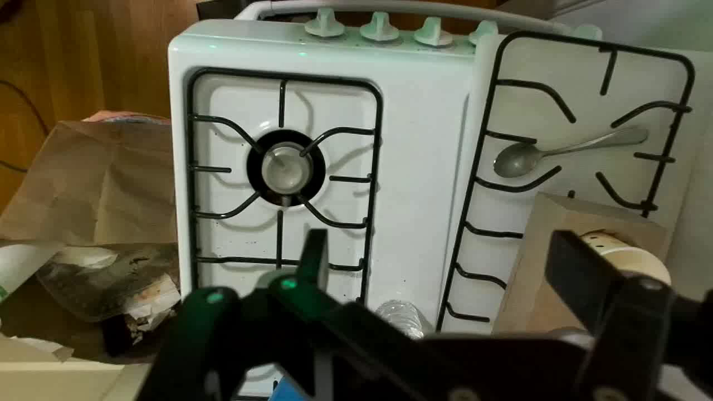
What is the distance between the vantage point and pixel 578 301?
5.40 inches

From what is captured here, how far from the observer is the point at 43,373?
3.328 ft

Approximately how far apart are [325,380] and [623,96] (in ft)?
1.631

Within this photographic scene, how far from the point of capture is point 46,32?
52.59 inches

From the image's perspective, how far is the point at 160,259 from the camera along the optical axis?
75.0 centimetres

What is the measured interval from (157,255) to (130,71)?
0.921 m

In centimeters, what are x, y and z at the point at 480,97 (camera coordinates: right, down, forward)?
(14.2, -12.4, 48.0)

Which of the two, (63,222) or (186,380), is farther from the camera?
(63,222)

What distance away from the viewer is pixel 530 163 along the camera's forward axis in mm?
480

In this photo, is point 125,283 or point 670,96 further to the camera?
point 125,283

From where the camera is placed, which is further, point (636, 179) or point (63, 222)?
point (63, 222)

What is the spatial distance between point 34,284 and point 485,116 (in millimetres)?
739

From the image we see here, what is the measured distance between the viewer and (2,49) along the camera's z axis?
1.348 m

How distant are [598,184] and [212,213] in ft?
1.578

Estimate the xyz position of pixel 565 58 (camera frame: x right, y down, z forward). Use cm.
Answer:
(22.8, -15.9, 45.2)

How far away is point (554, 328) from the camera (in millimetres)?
432

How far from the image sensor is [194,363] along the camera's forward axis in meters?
0.084
